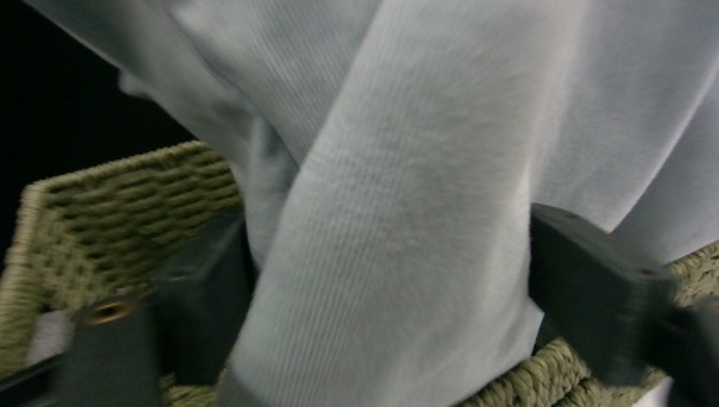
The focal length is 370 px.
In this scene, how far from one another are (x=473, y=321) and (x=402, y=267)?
0.076ft

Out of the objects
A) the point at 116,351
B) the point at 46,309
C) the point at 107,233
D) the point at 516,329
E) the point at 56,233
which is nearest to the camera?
the point at 116,351

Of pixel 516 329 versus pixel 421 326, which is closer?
pixel 421 326

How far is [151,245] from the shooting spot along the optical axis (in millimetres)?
279

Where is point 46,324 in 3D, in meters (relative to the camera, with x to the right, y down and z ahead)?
(-0.146, 0.056, 0.171)

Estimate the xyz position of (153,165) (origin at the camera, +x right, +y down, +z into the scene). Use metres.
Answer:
(-0.143, -0.028, 0.257)

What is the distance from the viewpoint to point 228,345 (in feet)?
0.236

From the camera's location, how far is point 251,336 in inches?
2.44

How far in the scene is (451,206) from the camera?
0.203ft

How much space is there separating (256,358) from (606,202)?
0.106 metres

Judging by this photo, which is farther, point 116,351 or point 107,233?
point 107,233

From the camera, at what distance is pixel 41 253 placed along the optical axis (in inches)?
7.74

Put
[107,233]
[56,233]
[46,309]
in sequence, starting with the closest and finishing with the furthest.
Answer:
[46,309] < [56,233] < [107,233]

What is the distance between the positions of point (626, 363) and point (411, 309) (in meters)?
0.039

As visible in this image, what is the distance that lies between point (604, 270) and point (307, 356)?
5.5cm

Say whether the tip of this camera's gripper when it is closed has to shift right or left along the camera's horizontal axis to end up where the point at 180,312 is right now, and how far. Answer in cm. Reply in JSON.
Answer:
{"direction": "left", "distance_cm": 3.9}

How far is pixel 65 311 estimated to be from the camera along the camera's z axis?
0.631 feet

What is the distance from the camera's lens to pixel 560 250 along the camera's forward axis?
77 mm

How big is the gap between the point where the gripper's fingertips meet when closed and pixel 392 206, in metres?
0.056

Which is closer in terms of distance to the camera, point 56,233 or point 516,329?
point 516,329

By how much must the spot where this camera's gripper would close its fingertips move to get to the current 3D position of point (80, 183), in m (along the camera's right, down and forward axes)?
(-0.191, -0.022, 0.128)

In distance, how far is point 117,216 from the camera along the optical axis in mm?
258

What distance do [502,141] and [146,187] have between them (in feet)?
0.864

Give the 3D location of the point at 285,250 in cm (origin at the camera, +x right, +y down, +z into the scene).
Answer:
(-1.1, 0.7, 5.8)

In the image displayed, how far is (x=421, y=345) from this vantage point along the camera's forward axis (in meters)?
0.069

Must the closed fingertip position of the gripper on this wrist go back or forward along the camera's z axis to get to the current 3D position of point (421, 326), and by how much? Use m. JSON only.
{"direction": "back", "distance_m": 0.045}

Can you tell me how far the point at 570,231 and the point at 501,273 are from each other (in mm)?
19
